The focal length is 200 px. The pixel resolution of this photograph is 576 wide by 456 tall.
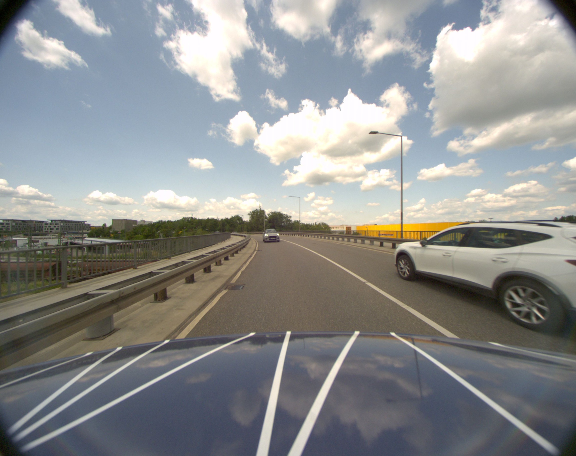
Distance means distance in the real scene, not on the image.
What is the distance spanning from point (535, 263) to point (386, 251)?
31.2ft

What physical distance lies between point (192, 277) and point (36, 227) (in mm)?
80203

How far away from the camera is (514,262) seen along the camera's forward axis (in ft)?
10.2

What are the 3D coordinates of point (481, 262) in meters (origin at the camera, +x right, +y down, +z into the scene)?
(3.27, 0.55, 3.44)

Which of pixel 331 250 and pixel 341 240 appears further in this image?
pixel 341 240

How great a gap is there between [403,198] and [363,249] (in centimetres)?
564

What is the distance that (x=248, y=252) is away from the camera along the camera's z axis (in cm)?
1397

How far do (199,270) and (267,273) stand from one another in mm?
2767

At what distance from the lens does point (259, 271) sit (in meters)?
8.07

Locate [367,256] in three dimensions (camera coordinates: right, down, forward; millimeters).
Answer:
(4210, 1412, 10899)

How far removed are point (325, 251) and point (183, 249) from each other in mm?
8615

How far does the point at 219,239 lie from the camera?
769 inches

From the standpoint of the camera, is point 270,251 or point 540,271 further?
point 270,251

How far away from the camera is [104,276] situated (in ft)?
19.5

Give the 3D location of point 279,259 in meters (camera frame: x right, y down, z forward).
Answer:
(-0.55, 1.57, 10.99)

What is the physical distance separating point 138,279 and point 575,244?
9221 millimetres

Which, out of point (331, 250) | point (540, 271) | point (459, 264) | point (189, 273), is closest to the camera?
point (540, 271)

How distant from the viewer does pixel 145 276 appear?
6781mm

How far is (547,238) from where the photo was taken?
277 cm

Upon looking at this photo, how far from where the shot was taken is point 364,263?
879 centimetres

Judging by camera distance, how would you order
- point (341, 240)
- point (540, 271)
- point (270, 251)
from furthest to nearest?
point (341, 240) > point (270, 251) > point (540, 271)

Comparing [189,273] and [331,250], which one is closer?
[189,273]

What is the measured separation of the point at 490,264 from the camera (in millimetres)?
3286
